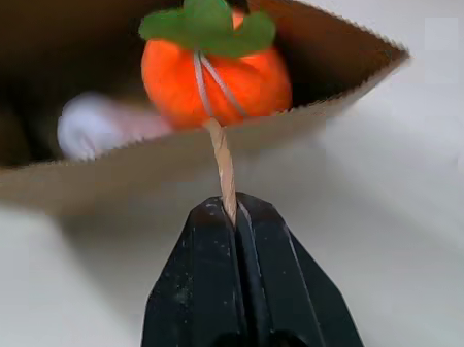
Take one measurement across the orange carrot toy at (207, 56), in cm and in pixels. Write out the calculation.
Real size ≈ 6.7 cm
Opposite edges: (142, 73), (272, 41)
Apparent size = √((272 - 142)² + (73 - 41)²) = 134 px
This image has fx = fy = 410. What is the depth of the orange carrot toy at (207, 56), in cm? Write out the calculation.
Distance = focal length × real size / apparent size = 410 × 6.7 / 134 = 20.5 cm
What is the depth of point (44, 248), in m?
0.273
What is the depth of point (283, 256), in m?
0.068
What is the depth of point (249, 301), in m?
0.064
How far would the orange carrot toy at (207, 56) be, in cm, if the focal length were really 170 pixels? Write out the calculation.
Distance = focal length × real size / apparent size = 170 × 6.7 / 134 = 8.5 cm
